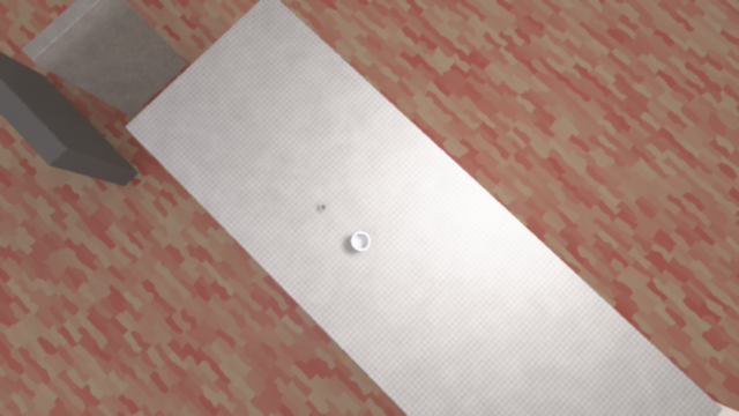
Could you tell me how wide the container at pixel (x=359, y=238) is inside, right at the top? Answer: 44mm
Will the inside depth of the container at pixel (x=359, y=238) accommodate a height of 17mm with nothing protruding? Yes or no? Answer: Yes
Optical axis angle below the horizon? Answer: 83°
